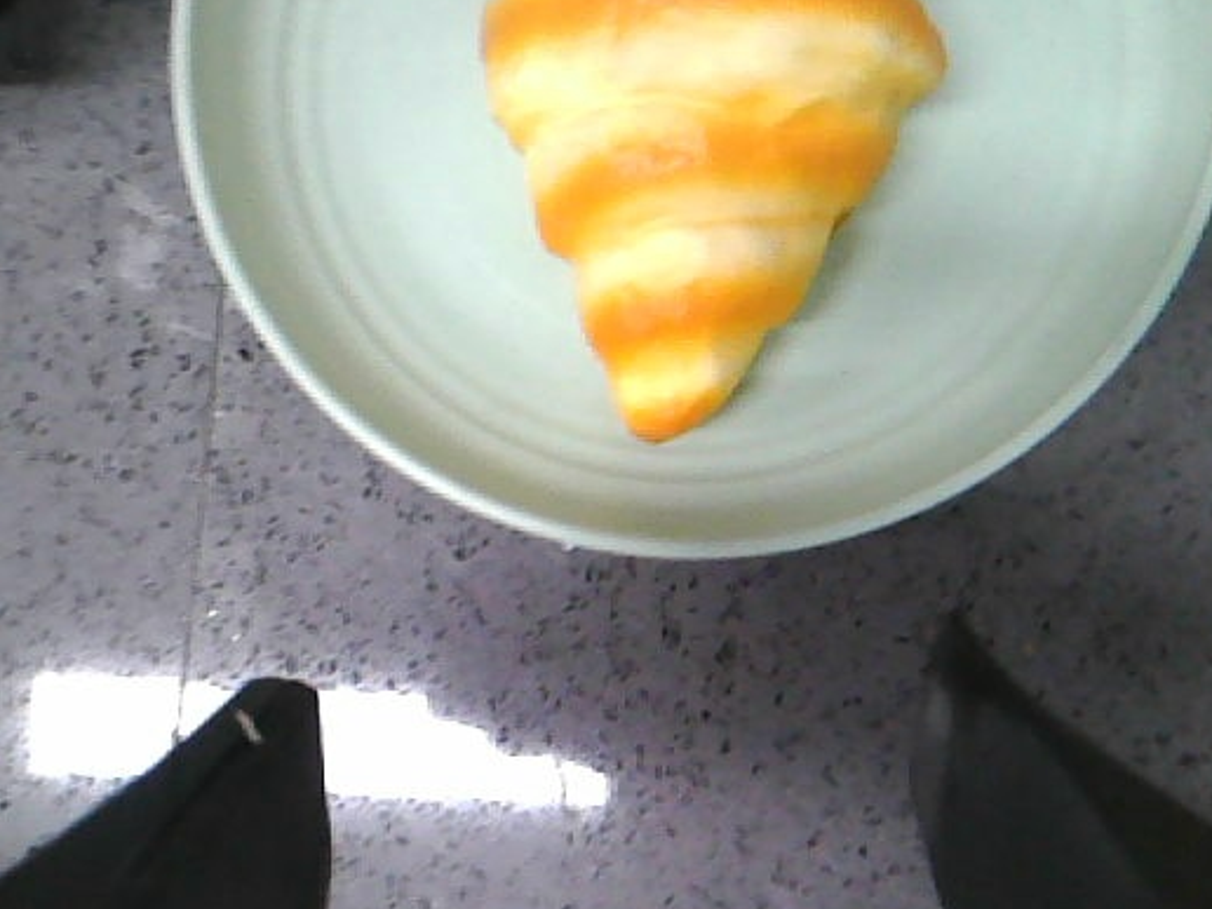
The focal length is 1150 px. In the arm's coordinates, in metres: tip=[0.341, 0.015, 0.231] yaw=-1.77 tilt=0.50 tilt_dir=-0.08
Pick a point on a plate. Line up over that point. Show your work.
Plate: at (1025, 240)
Going straight down, the gripper lands at: (657, 676)
Error right in the image ≈ 0.074 m
Error up in the image ≈ 0.082 m
Image right, in the arm's axes = (cos(yaw), sin(yaw)) = (cos(-1.77), sin(-1.77)) = (-0.198, -0.980)
Image up, in the arm's axes = (-sin(yaw), cos(yaw)) = (0.980, -0.198)
Move = error right * image right + error up * image up = 0.074 * (-0.198, -0.980) + 0.082 * (0.980, -0.198) = (0.066, -0.089) m
New position = tip + move = (0.341, 0.015) + (0.066, -0.089) = (0.407, -0.074) m
Distance to move = sqrt(0.066^2 + (-0.089)^2) = 0.111 m
Lined up already (within 0.02 m)? 0.111 >= 0.02, so no
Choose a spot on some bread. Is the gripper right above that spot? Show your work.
Bread: at (705, 66)
Going straight down, the gripper lands at: (657, 676)
Error right in the image ≈ 0.013 m
Error up in the image ≈ 0.102 m
Image right, in the arm's axes = (cos(yaw), sin(yaw)) = (cos(-1.77), sin(-1.77)) = (-0.198, -0.980)
Image up, in the arm's axes = (-sin(yaw), cos(yaw)) = (0.980, -0.198)
Move = error right * image right + error up * image up = 0.013 * (-0.198, -0.980) + 0.102 * (0.980, -0.198) = (0.097, -0.033) m
New position = tip + move = (0.341, 0.015) + (0.097, -0.033) = (0.438, -0.018) m
Distance to move = sqrt(0.097^2 + (-0.033)^2) = 0.102 m
Lined up (within 0.02 m)? 0.102 >= 0.02, so no
